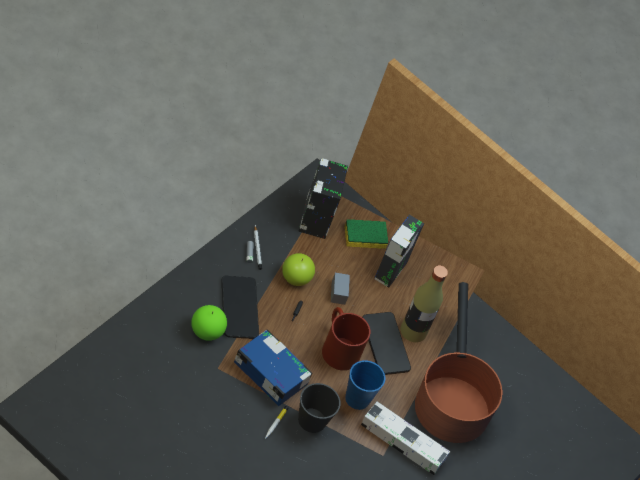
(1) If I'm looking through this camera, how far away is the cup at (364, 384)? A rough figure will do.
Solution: 5.3 metres.
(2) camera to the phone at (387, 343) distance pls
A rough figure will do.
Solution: 5.4 metres.
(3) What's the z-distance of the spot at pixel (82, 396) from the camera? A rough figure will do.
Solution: 5.1 metres.
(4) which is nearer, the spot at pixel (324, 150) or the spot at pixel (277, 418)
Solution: The spot at pixel (277, 418).
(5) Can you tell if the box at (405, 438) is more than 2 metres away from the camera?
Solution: Yes.
